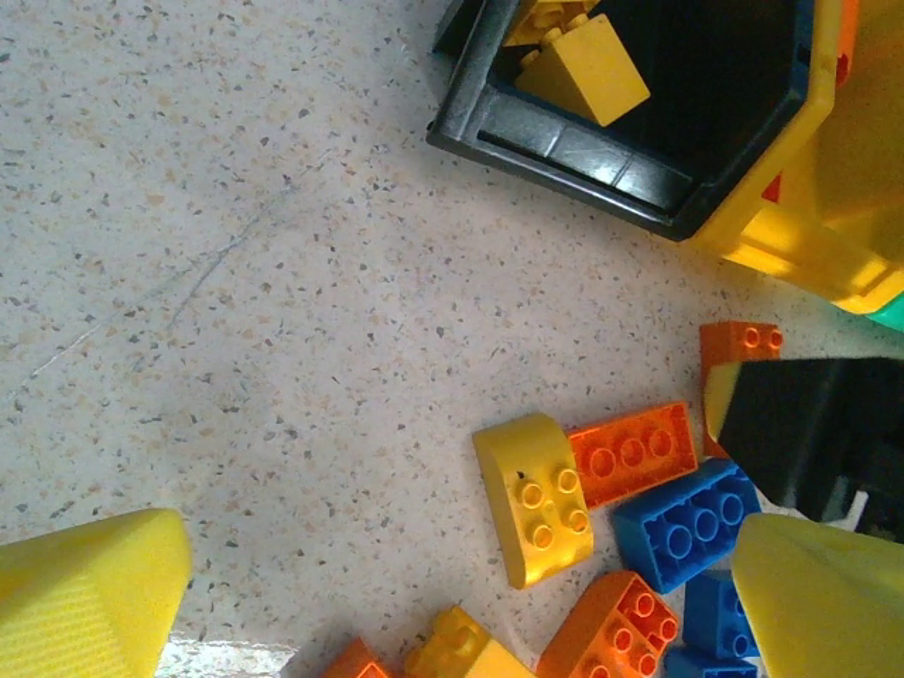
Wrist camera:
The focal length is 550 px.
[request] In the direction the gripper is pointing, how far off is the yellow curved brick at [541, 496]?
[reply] 8.6 cm
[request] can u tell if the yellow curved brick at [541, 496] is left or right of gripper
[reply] Right
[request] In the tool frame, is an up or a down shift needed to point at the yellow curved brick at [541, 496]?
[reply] Down
